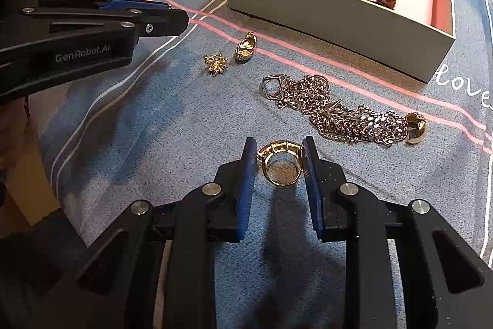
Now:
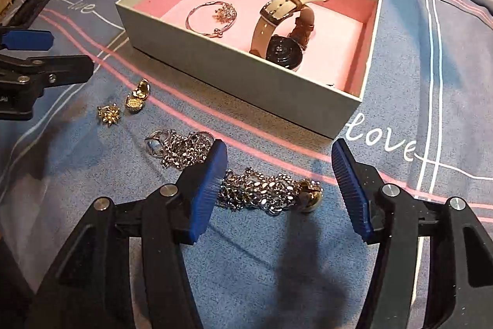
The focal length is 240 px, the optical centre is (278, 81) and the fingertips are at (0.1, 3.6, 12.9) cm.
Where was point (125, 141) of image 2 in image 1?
[235, 87]
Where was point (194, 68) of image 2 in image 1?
[301, 21]
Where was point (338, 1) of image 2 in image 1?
out of view
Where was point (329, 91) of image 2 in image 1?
[431, 29]
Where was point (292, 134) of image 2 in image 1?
[394, 78]
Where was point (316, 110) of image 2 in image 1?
[418, 51]
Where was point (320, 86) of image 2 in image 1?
[424, 25]
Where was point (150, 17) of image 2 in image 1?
out of view
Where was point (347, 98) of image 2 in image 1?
[445, 37]
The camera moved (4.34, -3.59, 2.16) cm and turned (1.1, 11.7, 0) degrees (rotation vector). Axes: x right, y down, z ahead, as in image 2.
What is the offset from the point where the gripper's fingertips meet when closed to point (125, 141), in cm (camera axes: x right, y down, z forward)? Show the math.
Match in image 1: (235, 87)
Lens distortion: too large to triangulate
Estimated depth ~ 14.3 cm
Right of the camera ~ -11.0 cm
Down from the camera ~ 4.3 cm
Offset = (right, down, depth) - fingertips = (-11.0, 4.3, 14.3) - (0.1, 3.6, 12.9) = (-11.1, 0.7, 1.4) cm
Is that point where the fingertips would close? no
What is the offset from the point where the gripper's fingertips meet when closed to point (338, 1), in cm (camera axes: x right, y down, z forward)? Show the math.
Match in image 1: out of view, so can't triangulate
Estimated depth ~ 24.1 cm
Right of the camera ~ 6.5 cm
Down from the camera ~ -8.5 cm
Offset = (right, down, depth) - fingertips = (6.5, -8.5, 24.1) - (0.1, 3.6, 12.9) = (6.4, -12.1, 11.2) cm
Is that point where the fingertips would close? no
